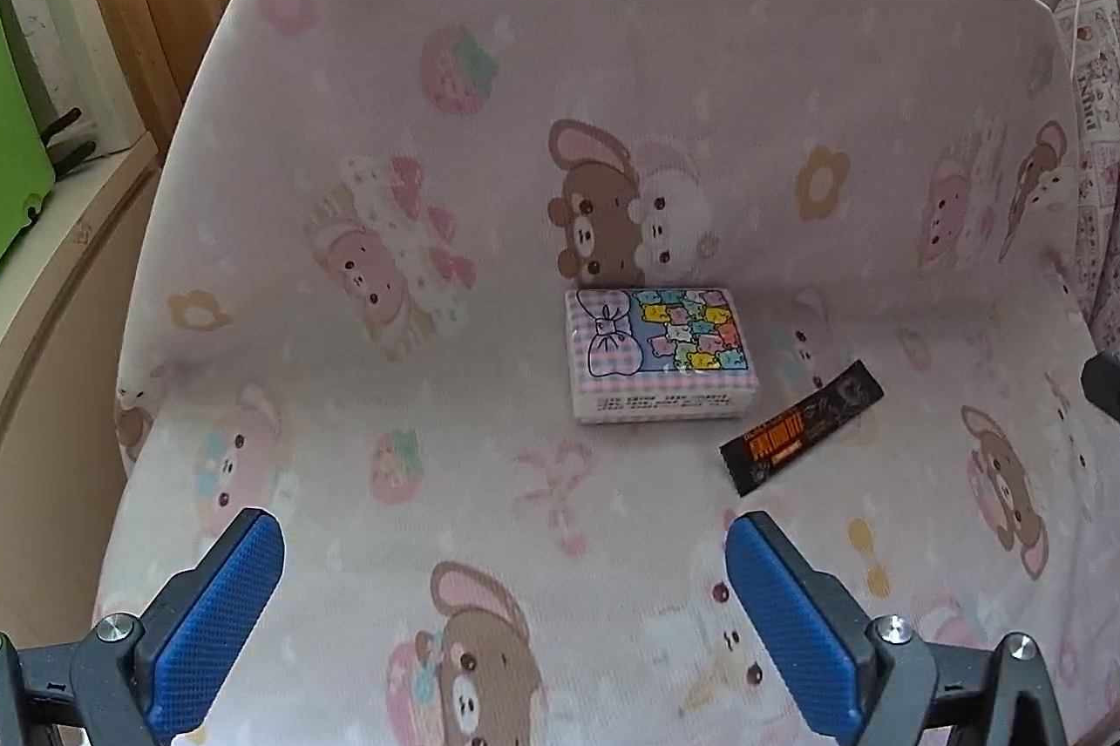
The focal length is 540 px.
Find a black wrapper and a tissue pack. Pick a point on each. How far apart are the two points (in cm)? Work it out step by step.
Black wrapper: pixel (800, 428), depth ≈ 19.7 cm
Tissue pack: pixel (659, 354), depth ≈ 19.5 cm
Gap across the image ≈ 7.2 cm
Depth gap = 19.7 - 19.5 = 0.2 cm
Distance = sqrt(gap across the image^2 + depth gap^2) = sqrt(7.2^2 + 0.2^2) = 7.2 cm
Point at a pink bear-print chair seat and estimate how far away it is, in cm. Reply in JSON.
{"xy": [349, 441], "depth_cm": 21.2}
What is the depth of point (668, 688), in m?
0.15
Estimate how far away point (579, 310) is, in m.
0.21
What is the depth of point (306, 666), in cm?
15.7
